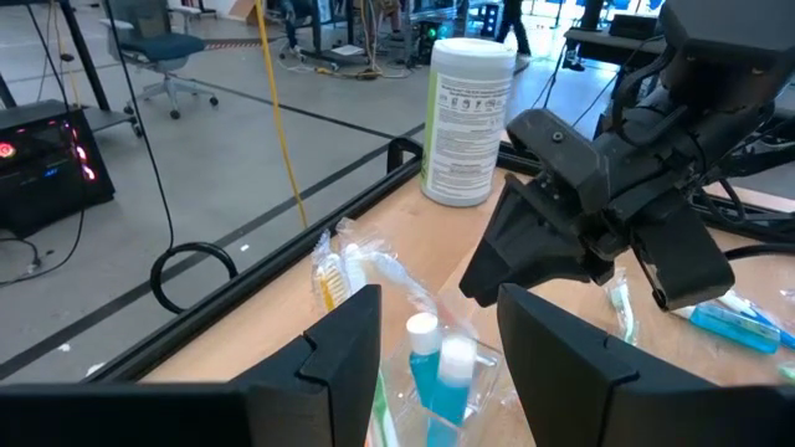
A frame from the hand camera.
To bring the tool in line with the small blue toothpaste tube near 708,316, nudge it right.
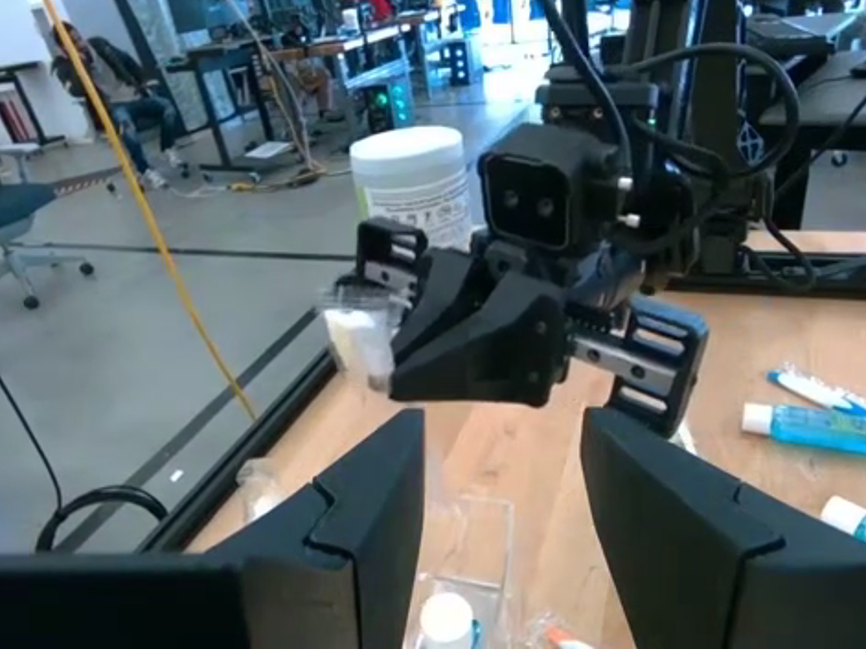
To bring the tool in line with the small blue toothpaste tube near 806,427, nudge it right.
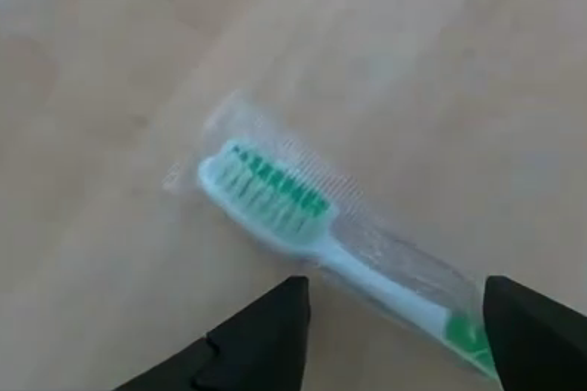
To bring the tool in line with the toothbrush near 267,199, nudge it left.
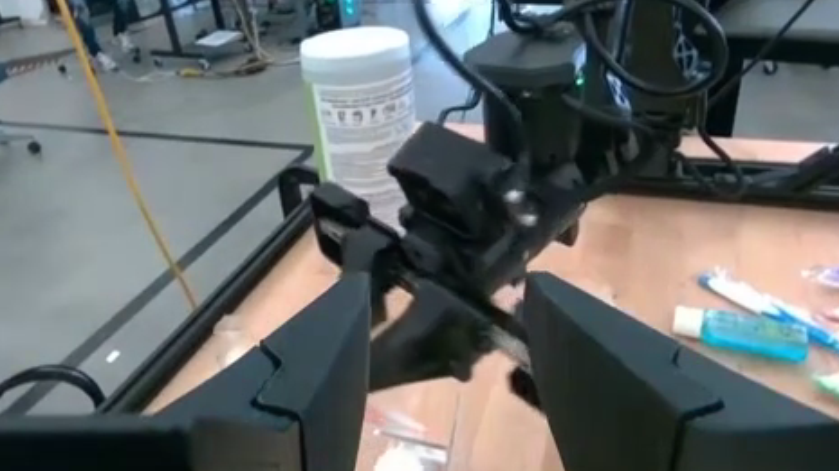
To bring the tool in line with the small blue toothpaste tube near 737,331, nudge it right.
